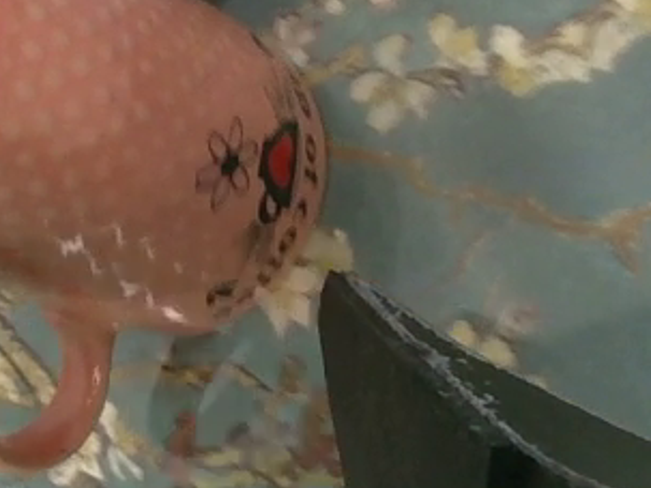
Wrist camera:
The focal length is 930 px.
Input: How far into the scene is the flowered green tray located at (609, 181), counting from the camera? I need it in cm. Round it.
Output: 17 centimeters
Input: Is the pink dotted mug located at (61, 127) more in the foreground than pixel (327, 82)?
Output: yes
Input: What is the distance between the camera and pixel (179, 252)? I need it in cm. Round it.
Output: 15 centimeters
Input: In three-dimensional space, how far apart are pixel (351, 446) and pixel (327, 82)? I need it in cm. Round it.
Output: 9 centimeters
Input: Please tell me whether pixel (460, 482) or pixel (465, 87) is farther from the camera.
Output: pixel (465, 87)
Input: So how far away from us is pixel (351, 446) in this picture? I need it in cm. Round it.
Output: 14 centimeters
